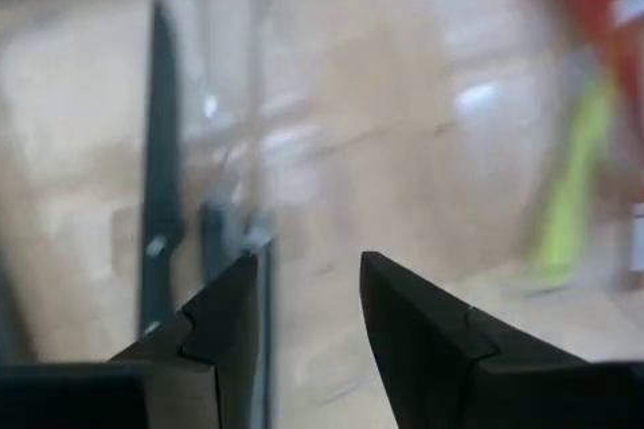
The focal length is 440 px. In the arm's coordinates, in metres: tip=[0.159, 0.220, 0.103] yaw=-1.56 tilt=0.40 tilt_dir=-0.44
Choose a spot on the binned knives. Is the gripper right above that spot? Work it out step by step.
Binned knives: pixel (159, 175)
Spot straight below the gripper: (247, 233)
Offset right in the image ≈ -0.042 m
Offset up in the image ≈ 0.028 m
Image right, in the arm's axes = (cos(yaw), sin(yaw)) = (cos(-1.56), sin(-1.56)) = (0.011, -1.000)
Image up, in the arm's axes = (-sin(yaw), cos(yaw)) = (1.000, 0.011)
Move = offset right × image right + offset up × image up = -0.042 × (0.011, -1.000) + 0.028 × (1.000, 0.011) = (0.028, 0.042) m
New position = tip + move = (0.159, 0.220) + (0.028, 0.042) = (0.187, 0.262) m
Distance to move = √(0.028² + 0.042²) = 0.050 m
Lined up (within 0.02 m)? 0.050 ≥ 0.02, so no
